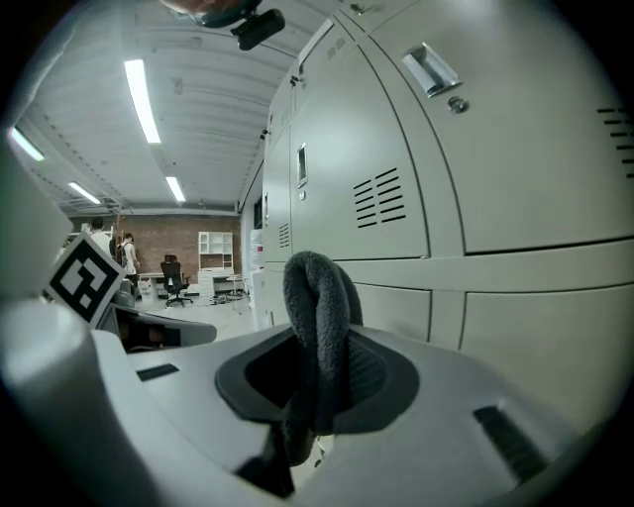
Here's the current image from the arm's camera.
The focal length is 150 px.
Query: How far off is the point at (416, 139) from whoever took this picture? I need it in mm.
Result: 117 mm
Query: Check whether the distance from the camera to the point at (382, 376) is below 40 mm. Write 1 for yes and 0 for no.
Result: 0
Query: Which is the far one, the point at (384, 243) or the point at (220, 320)?
Result: the point at (220, 320)
